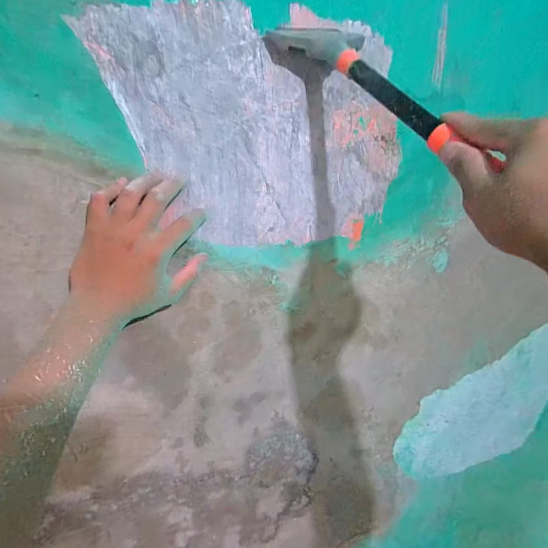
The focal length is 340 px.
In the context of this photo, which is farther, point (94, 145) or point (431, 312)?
point (431, 312)

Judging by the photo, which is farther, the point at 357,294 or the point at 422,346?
the point at 422,346

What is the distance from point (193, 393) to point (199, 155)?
0.958ft

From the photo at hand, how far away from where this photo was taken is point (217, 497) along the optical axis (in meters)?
0.489

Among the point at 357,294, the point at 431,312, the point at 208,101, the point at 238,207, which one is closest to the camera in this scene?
the point at 208,101

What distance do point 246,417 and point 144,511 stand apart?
7.11 inches

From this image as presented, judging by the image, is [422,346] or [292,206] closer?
[292,206]

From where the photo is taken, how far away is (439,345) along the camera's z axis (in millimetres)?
589

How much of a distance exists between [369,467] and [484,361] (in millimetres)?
289

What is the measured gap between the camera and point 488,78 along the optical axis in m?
0.482

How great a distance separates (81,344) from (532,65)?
23.75 inches

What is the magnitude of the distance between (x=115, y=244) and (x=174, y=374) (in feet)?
0.597

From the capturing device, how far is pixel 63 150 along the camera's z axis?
332mm

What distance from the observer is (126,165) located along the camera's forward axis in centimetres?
35.1

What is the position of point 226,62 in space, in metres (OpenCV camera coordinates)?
(-0.050, -0.222, 0.362)

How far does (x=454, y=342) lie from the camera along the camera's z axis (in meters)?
0.608

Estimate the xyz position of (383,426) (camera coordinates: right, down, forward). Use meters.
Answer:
(0.187, 0.261, 0.583)

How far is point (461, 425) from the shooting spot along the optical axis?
65.9cm

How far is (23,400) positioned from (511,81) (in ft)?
2.131

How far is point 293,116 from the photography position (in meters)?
0.402

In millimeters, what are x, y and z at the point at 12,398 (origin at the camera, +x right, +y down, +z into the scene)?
(-194, 92, 255)

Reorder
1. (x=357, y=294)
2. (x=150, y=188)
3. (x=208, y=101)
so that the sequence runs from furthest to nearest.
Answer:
(x=357, y=294)
(x=208, y=101)
(x=150, y=188)

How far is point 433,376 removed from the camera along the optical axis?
1.951ft
